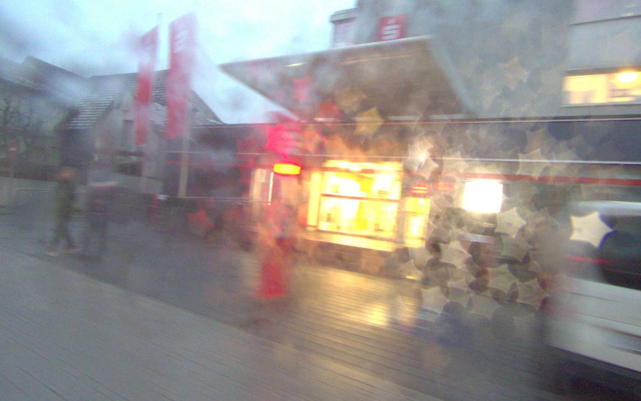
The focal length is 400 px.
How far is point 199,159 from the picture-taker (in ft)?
54.9

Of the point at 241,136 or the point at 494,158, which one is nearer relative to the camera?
the point at 494,158

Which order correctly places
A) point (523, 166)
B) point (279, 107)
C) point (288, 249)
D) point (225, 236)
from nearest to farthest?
point (279, 107), point (288, 249), point (523, 166), point (225, 236)

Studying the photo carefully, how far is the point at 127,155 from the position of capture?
73.4 feet

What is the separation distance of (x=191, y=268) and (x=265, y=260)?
98.0 inches

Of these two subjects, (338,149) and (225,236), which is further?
(338,149)

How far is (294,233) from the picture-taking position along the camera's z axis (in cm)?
616

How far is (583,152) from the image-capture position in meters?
9.84

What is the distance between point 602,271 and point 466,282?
17.8ft

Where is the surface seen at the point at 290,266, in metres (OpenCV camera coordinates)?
(-0.45, 0.97, 6.17)

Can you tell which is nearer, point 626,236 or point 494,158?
point 626,236

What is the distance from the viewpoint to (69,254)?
7.68m

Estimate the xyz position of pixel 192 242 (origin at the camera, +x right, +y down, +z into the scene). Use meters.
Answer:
(-3.51, 1.13, 11.11)

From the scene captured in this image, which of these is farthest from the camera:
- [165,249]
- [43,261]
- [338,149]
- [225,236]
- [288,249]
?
[338,149]

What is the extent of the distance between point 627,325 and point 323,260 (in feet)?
22.5

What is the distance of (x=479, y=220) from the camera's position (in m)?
8.65

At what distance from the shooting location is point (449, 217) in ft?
28.9

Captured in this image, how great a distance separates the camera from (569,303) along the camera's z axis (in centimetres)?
345

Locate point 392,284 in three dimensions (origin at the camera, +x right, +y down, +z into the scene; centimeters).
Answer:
(143, 162, 798)

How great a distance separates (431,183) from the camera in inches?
461

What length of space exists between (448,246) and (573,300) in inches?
211

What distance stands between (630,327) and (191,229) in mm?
11968

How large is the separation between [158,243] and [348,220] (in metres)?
8.72
